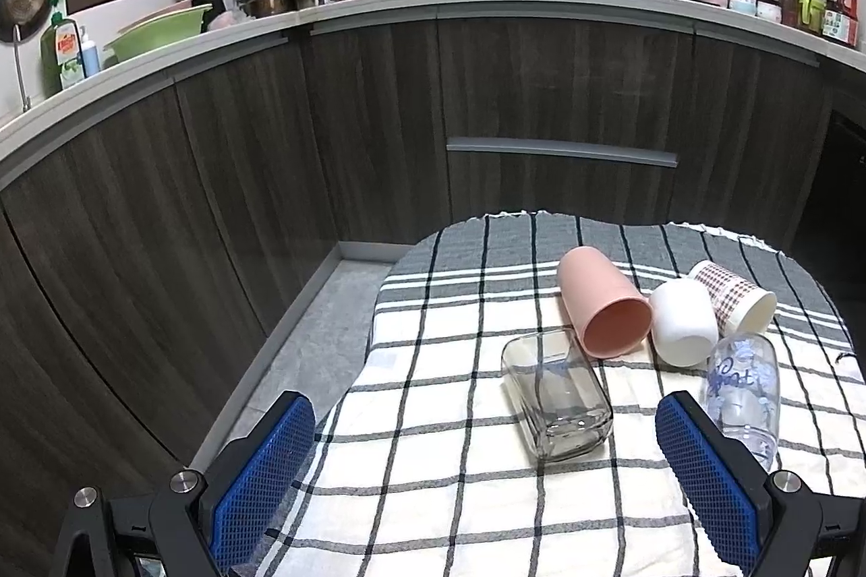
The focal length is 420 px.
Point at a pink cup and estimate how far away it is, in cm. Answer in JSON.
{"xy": [601, 303], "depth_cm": 34.9}
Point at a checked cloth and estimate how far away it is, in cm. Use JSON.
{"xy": [463, 534], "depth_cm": 25.5}
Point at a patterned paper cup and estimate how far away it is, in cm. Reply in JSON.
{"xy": [736, 296], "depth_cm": 36.0}
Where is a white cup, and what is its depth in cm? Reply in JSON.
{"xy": [683, 321], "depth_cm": 34.4}
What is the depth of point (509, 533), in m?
0.26
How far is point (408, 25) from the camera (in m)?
0.84
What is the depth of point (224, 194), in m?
0.74
